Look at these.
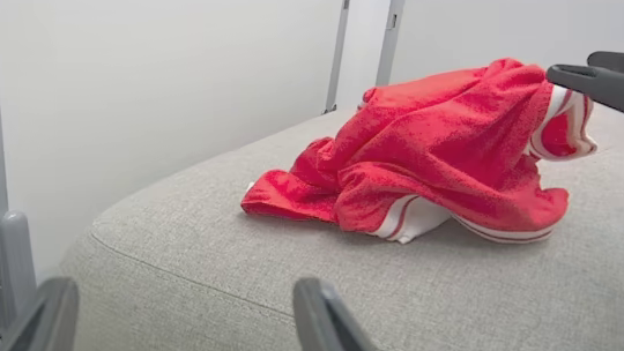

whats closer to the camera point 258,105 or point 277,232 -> Point 277,232.
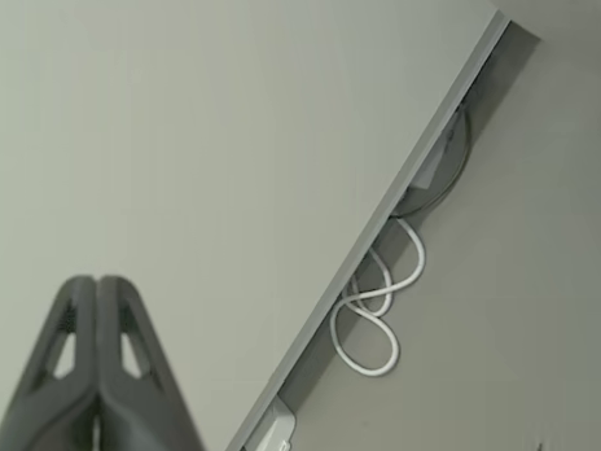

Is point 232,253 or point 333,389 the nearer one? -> Point 232,253.
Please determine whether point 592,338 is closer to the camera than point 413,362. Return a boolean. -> True
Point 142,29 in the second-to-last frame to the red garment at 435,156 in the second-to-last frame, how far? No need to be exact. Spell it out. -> Twenty-three inches.
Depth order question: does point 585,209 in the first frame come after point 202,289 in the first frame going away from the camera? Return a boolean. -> True
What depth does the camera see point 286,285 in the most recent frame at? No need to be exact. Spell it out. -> Thirty-four inches.
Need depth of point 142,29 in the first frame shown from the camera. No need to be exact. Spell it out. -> Thirty-two inches.
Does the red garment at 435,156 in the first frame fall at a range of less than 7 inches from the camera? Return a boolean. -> False
